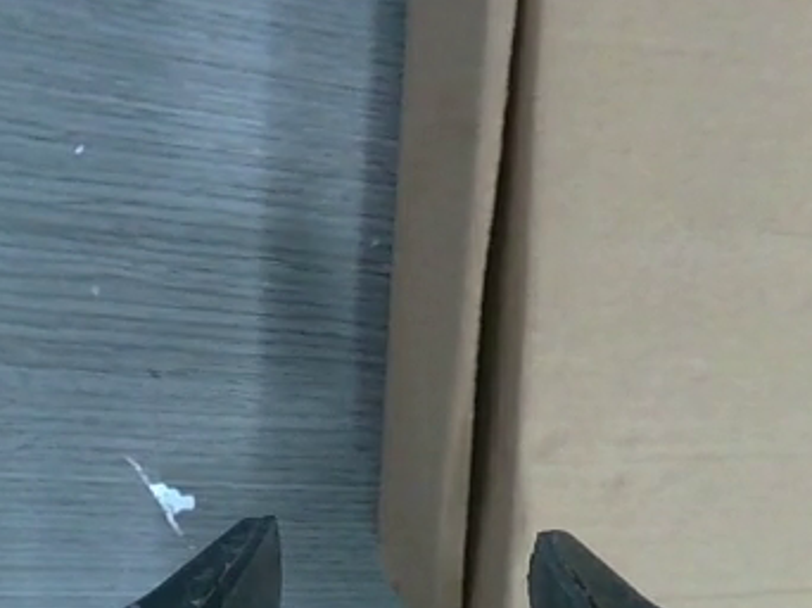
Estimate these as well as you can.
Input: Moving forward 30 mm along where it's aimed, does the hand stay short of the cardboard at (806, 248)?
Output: Yes.
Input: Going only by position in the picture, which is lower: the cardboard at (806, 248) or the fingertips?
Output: The fingertips.
